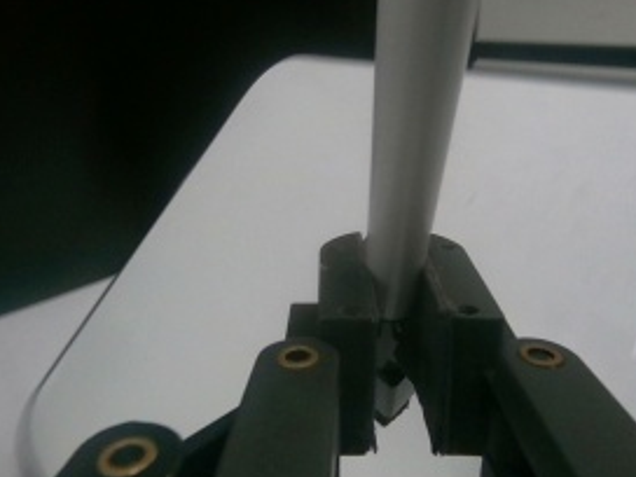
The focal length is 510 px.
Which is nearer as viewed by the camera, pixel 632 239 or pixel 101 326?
pixel 632 239

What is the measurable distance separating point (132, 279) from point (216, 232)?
6.9 centimetres

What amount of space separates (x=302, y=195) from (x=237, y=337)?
8.2 centimetres

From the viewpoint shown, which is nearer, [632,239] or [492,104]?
[632,239]

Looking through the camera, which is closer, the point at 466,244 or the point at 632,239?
the point at 632,239

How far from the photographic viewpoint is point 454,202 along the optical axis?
0.706ft

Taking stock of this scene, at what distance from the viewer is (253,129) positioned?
13.01 inches

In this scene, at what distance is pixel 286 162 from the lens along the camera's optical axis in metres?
0.295

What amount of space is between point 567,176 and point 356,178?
0.330ft

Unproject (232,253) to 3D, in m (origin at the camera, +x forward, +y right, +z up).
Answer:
(0.281, -0.046, -0.008)

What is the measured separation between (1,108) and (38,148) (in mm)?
53

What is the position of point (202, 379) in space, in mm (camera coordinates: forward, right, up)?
(247, -56, -69)

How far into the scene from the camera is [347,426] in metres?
0.080

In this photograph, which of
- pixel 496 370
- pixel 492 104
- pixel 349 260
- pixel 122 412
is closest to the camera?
pixel 496 370

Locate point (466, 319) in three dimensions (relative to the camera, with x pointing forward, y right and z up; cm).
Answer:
(7.4, 2.2, -1.2)

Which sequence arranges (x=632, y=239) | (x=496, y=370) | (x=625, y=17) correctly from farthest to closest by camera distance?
(x=625, y=17), (x=632, y=239), (x=496, y=370)

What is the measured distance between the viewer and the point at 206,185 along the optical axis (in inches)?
12.95

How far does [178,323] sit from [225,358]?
46mm

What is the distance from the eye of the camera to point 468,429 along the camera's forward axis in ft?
0.251

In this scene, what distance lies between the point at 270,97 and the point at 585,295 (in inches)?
9.42

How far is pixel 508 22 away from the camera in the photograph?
1.526 metres

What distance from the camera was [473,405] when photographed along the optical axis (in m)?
0.076

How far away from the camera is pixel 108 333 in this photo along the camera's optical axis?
31.1 cm
